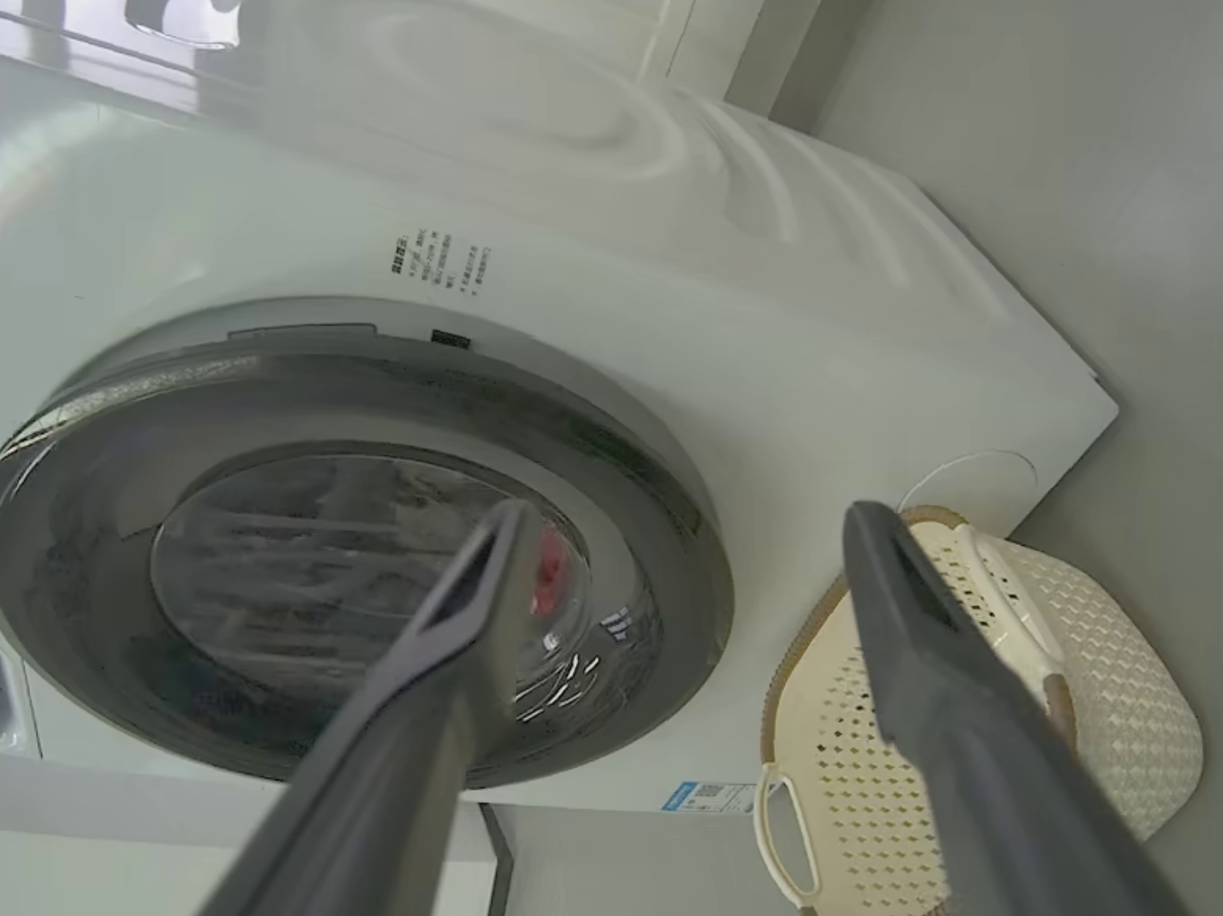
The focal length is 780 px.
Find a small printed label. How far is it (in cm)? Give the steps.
Pixel: (432, 262)
Edges: (396, 246), (486, 273)
Size in pixels = sqrt((486 - 396)^2 + (273 - 246)^2) = 94 px
True size: about 4.6 cm
Distance from the camera = focal length * true size / size in pixels = 780 * 4.6 / 94 = 38.2 cm
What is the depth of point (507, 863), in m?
1.992
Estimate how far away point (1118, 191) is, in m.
0.613
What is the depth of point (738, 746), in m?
0.749
